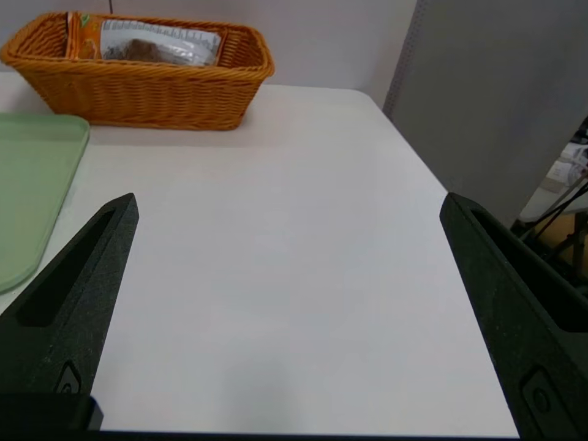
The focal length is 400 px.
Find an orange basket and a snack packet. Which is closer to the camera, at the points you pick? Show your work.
Orange basket: at (135, 94), depth ≈ 44.2 cm
Snack packet: at (105, 38), depth ≈ 49.3 cm
Compare the depths: 44.2 < 49.3
Closer: orange basket
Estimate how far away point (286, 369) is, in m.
0.261
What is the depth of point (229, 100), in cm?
45.9
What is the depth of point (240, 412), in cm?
23.7
